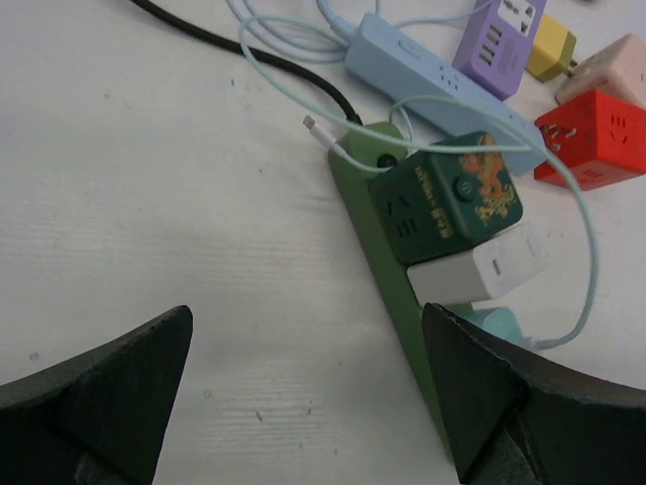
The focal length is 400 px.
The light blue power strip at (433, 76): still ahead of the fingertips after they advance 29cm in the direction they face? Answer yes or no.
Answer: No
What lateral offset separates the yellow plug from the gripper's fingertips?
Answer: Right 20.7cm
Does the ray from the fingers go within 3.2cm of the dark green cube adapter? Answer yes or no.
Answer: No
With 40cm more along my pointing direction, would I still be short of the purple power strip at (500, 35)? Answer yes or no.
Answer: No
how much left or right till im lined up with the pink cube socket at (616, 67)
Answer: Right 24.4cm
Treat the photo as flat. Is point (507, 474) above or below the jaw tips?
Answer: Below
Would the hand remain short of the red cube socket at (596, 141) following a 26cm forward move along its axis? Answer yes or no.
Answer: No
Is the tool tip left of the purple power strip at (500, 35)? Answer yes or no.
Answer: Yes
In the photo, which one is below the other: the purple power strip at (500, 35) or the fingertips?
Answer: The fingertips
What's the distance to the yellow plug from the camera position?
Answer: 33.9cm
